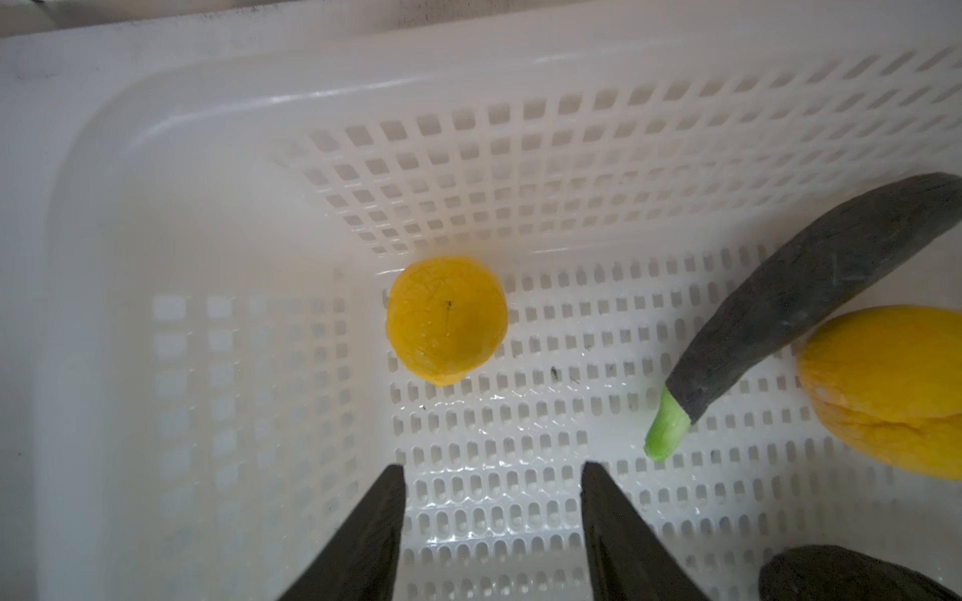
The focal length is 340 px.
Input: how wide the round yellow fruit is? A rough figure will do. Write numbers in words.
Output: Fifty-two millimetres.
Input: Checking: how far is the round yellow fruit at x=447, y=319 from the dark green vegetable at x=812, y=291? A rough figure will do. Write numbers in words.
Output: One hundred fifty-four millimetres.
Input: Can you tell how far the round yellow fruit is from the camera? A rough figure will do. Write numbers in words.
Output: One hundred thirty-two millimetres.
